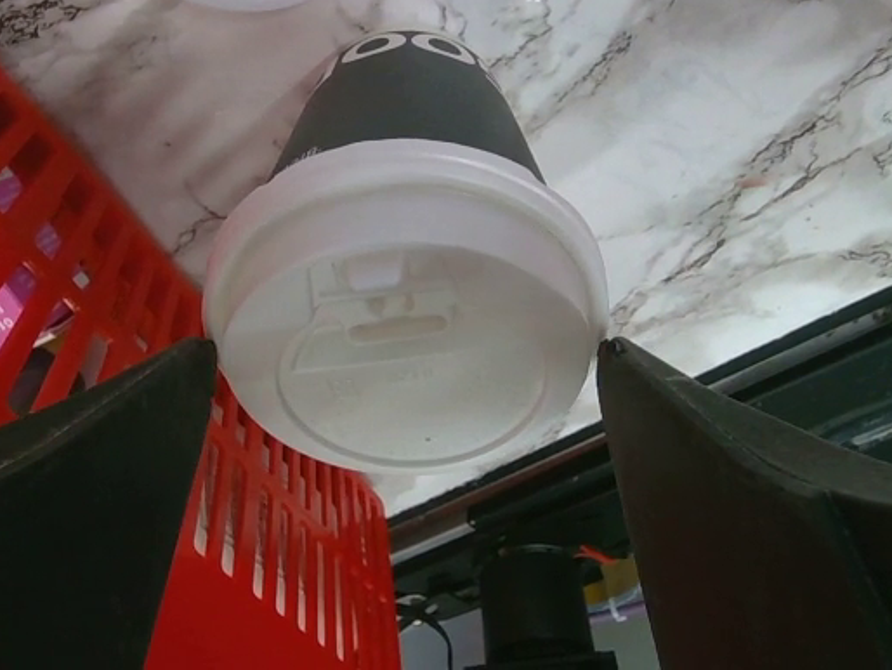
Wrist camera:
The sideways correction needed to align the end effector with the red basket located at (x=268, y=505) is 0.057 m to the left.
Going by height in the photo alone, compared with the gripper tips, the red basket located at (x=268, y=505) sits lower.
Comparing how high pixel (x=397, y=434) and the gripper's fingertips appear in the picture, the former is lower.
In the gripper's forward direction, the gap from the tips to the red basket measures 0.014 m.
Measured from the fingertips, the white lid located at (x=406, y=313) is 0.018 m away.
